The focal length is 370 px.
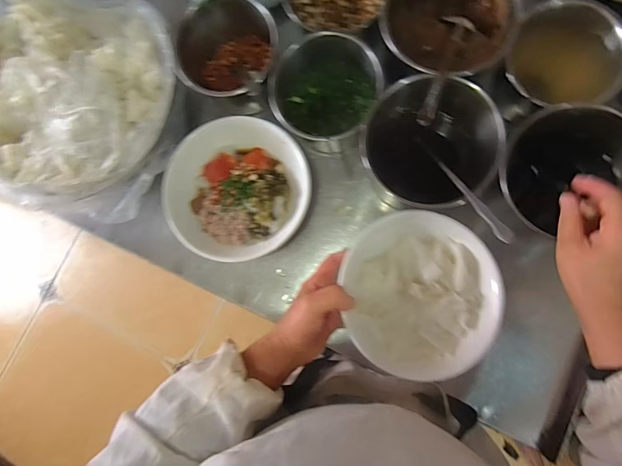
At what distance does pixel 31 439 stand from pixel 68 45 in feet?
5.07

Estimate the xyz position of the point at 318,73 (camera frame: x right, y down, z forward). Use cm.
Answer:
(1.2, -22.1, 51.6)

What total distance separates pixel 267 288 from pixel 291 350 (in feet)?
0.59

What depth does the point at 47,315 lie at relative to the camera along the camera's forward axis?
145.9 cm

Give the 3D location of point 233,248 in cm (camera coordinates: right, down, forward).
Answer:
(-10.4, 2.1, 50.4)

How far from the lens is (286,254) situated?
54.3 centimetres

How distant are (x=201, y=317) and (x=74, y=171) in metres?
1.07

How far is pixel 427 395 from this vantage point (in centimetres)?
42.7

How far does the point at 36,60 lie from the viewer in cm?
48.6

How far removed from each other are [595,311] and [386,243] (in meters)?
0.19

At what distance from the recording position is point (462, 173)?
538mm

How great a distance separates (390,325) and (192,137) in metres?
0.36

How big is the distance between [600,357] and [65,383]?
1.75 metres

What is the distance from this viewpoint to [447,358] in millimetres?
378

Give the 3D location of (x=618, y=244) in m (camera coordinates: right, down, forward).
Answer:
(0.261, 0.010, 0.310)

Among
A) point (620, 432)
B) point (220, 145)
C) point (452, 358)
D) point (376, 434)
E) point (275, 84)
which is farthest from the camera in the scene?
point (220, 145)

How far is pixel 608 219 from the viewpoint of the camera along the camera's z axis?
319 millimetres

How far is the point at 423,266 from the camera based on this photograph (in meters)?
0.40

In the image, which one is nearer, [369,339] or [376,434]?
[376,434]

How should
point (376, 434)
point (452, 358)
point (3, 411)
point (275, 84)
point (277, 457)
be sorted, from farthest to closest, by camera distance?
point (3, 411)
point (275, 84)
point (452, 358)
point (376, 434)
point (277, 457)

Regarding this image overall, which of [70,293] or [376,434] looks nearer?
[376,434]

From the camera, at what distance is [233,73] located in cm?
56.3

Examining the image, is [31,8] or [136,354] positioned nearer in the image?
[31,8]
